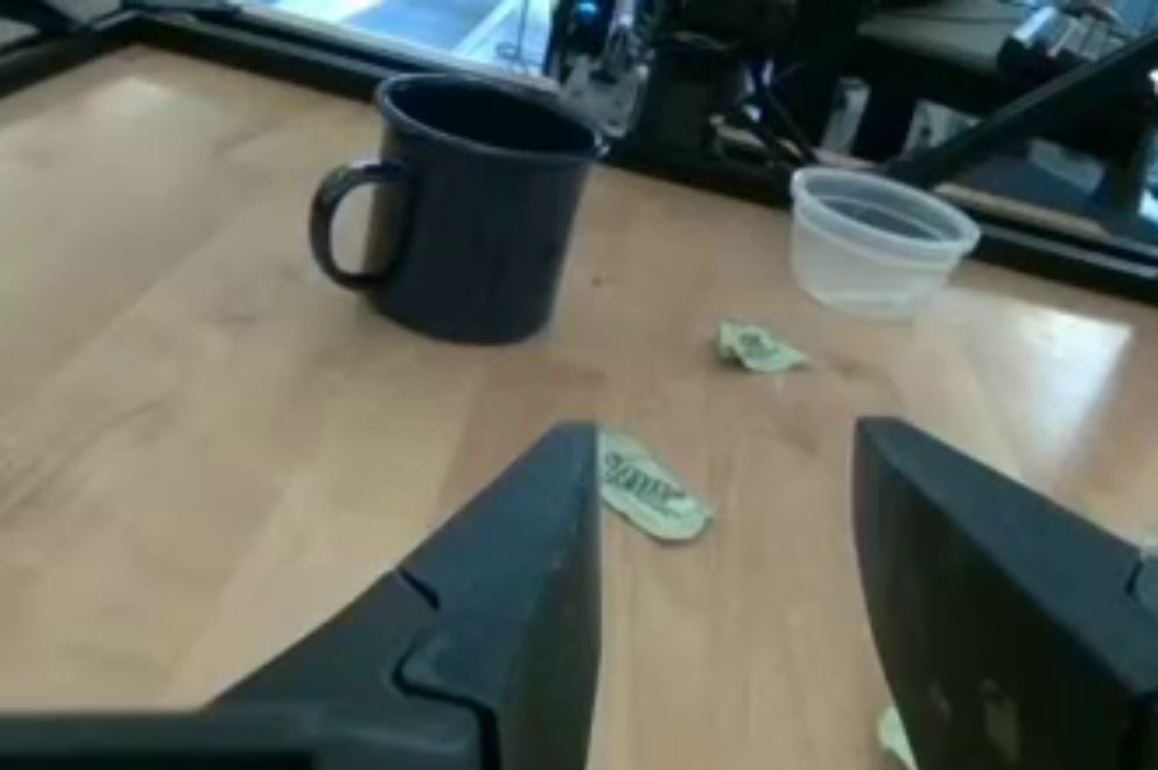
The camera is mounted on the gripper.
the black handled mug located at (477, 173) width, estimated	10.1 cm
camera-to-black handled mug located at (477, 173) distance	46.0 cm
